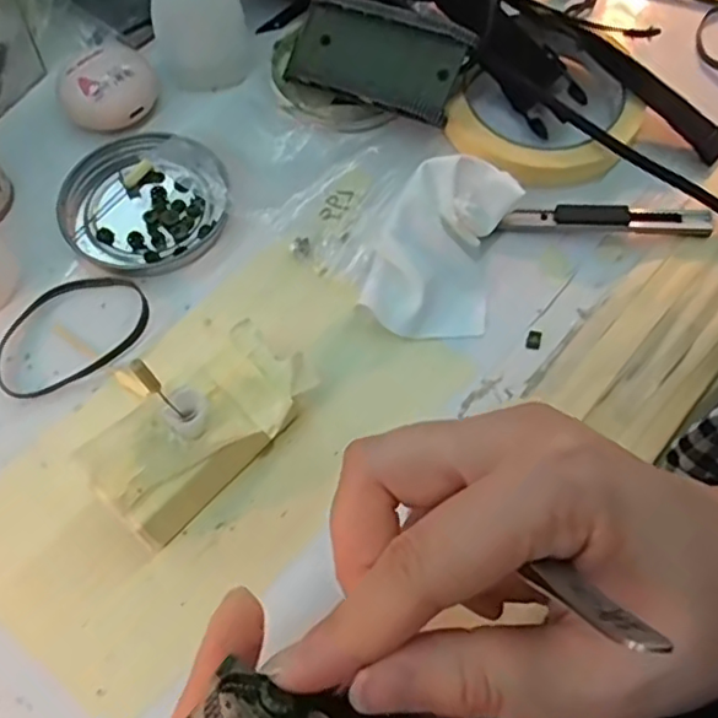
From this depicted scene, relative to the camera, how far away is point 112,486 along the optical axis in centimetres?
23.7

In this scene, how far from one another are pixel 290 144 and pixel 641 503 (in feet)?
0.833

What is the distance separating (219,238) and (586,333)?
16.8 centimetres

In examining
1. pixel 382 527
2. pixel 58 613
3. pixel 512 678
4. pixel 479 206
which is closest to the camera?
pixel 512 678

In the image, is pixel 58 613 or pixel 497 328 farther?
pixel 497 328

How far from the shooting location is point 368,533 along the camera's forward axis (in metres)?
0.177

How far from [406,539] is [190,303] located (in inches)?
7.28

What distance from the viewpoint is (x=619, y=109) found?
352 millimetres

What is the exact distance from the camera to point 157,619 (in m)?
0.254

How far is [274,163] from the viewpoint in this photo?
0.341 m

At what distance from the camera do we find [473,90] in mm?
377

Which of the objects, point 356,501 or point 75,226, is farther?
point 75,226

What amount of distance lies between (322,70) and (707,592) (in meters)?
0.293

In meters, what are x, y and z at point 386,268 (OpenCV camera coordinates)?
(0.012, -0.039, 0.306)

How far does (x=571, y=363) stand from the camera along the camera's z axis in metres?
0.300

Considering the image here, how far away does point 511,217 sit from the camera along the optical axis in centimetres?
33.1

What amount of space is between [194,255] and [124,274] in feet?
0.107

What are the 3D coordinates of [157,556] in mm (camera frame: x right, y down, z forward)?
(-76, 75, 264)

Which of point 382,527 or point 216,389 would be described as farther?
point 216,389

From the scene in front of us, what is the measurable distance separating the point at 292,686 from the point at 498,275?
0.689 feet

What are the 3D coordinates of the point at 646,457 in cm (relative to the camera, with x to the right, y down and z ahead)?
(11.5, 3.9, 28.4)

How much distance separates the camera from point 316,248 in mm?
321

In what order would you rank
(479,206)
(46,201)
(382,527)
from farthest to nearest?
(46,201) → (479,206) → (382,527)
